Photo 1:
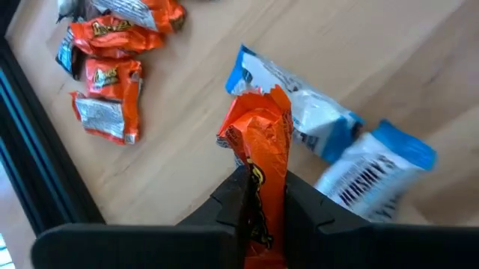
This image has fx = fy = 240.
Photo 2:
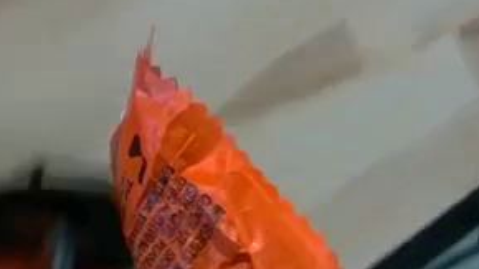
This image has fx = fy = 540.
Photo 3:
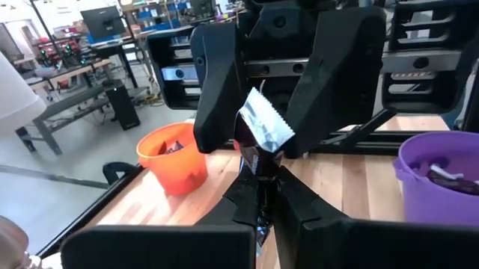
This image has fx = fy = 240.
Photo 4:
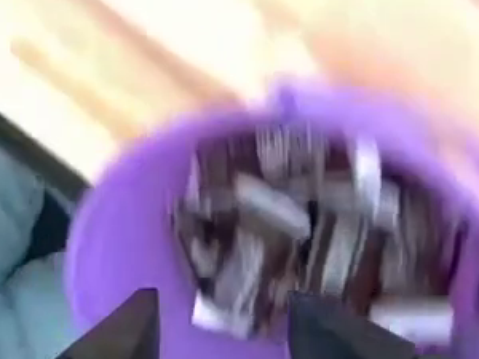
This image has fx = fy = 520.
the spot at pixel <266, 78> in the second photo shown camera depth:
11.8 in
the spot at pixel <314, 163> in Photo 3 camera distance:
21.6 in
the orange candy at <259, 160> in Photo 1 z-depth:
3.3 in
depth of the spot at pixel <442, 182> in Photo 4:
5.1 in
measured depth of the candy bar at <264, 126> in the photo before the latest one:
3.6 in
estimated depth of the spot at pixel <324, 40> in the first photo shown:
5.7 in
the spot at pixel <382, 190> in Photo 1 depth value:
4.5 in
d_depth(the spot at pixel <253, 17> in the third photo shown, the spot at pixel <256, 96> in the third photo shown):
2.1 in
